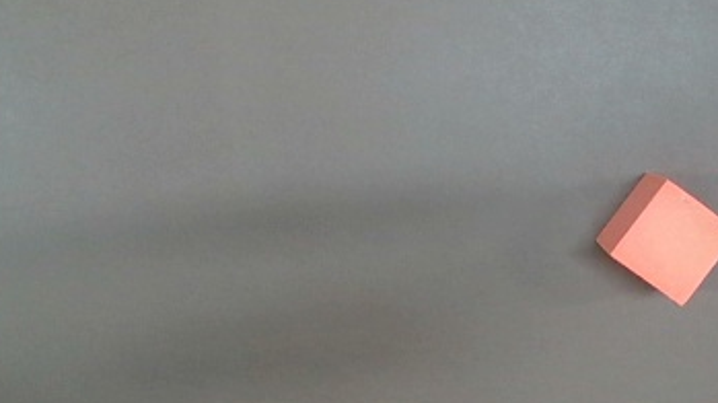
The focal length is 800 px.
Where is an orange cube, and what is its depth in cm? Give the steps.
Pixel: (665, 237)
Opposite edges: (638, 274), (695, 199)
Apparent span = √((695 - 638)² + (274 - 199)²) = 94 px
True span ≈ 6.1 cm
Depth = focal length · true span / apparent span = 800 · 6.1 / 94 = 51.9 cm
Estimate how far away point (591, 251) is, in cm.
57.4
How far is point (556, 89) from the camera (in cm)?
56.3
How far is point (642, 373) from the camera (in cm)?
58.2
